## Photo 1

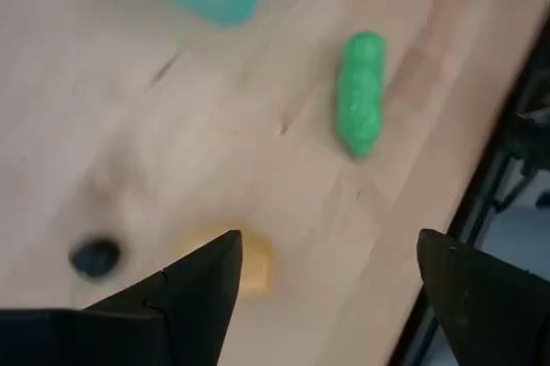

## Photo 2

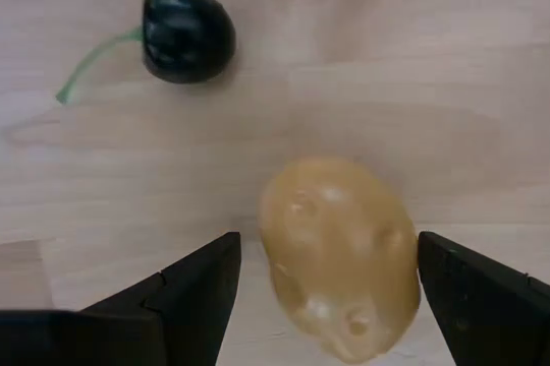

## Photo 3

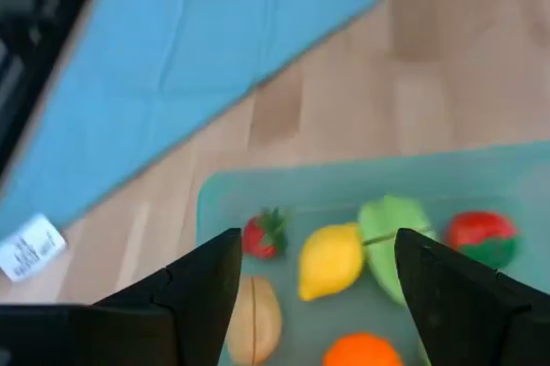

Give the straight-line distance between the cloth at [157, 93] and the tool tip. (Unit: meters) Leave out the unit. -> 0.303
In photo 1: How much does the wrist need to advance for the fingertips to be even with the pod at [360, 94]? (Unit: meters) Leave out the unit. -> 0.121
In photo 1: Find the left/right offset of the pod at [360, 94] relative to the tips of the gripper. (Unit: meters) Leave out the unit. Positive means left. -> -0.033
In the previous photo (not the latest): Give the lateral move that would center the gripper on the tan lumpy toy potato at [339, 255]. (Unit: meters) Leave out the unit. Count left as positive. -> -0.002
